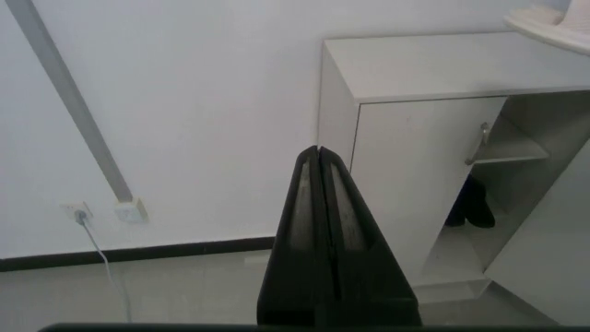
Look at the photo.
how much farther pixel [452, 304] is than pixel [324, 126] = 13.0 inches.
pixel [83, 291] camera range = 43.6 inches.
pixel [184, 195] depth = 40.8 inches.
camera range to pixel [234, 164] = 37.8 inches.
